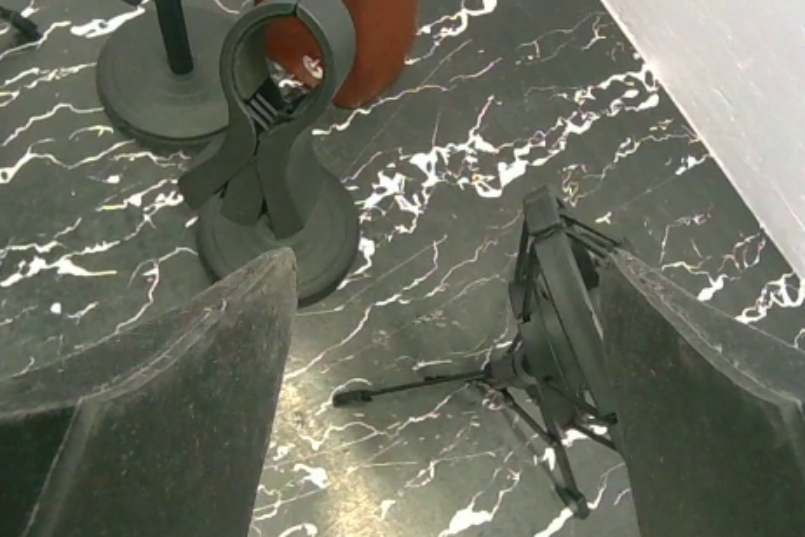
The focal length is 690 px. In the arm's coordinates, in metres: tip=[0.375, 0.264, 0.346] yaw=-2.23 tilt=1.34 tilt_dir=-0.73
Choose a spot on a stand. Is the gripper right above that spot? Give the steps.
Stand: at (159, 63)
Where the gripper would land: (313, 430)
Offset right in the image ≈ -0.132 m
Offset up in the image ≈ 0.239 m
Image right, in the arm's axes = (cos(yaw), sin(yaw)) = (cos(-2.23), sin(-2.23)) = (-0.612, -0.790)
Image up, in the arm's axes = (-sin(yaw), cos(yaw)) = (0.790, -0.612)
Move = offset right × image right + offset up × image up = -0.132 × (-0.612, -0.790) + 0.239 × (0.790, -0.612) = (0.270, -0.042) m
Goal = tip + move = (0.375, 0.264) + (0.270, -0.042) = (0.645, 0.222) m
Length of the move = √(0.270² + (-0.042)²) = 0.273 m
Lined up (within 0.02 m)? 0.273 ≥ 0.02, so no
